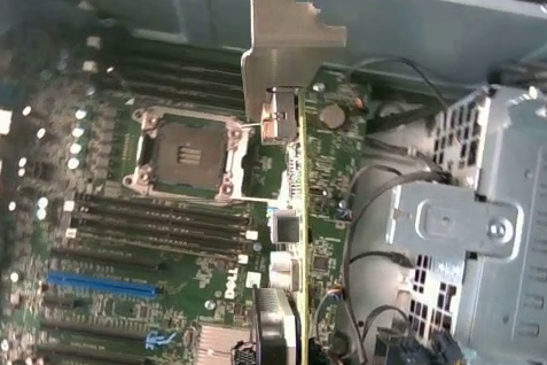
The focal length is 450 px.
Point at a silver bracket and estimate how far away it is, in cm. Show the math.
Pixel: (438, 220)
Edge pixels: (390, 214), (515, 232)
Span in the image = sqrt((515 - 390)^2 + (232 - 214)^2) = 126 px
Physical span ≈ 8.7 cm
Depth = focal length * physical span / span in the image = 450 * 8.7 / 126 = 31.1 cm
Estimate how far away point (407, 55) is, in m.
0.333
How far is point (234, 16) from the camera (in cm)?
31.5
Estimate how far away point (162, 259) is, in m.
0.377
